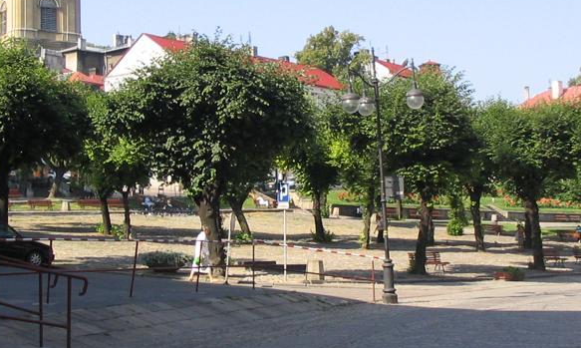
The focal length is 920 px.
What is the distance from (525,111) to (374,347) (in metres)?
27.3

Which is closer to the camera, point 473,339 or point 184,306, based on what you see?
point 473,339

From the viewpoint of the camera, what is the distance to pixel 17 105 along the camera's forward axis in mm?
29532

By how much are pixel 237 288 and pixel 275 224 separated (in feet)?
117

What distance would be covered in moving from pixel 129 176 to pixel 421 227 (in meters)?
15.4

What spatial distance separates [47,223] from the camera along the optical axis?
1887 inches

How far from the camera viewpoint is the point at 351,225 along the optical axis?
201ft

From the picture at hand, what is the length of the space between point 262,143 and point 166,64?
12.3 feet

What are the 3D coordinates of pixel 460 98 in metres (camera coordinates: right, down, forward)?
(6.01, -2.69, 32.69)

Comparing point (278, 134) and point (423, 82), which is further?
point (423, 82)

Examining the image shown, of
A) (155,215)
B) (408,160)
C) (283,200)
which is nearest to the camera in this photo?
(283,200)

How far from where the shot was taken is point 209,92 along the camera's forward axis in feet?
85.6

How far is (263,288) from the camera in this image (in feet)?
72.5

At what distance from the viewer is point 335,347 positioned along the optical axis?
13.8m

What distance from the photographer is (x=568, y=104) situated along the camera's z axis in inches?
1594

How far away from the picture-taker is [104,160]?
41.7 metres

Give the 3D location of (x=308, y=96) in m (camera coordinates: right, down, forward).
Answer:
(0.58, -2.55, 30.00)

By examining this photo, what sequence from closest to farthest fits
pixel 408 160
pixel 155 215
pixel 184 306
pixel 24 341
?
pixel 24 341
pixel 184 306
pixel 408 160
pixel 155 215

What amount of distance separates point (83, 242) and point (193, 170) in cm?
1290

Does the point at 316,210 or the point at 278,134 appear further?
the point at 316,210

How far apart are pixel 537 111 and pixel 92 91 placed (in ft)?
70.3

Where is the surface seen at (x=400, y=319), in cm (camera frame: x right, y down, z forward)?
(213, 283, 1821)

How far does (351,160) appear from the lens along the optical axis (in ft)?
145
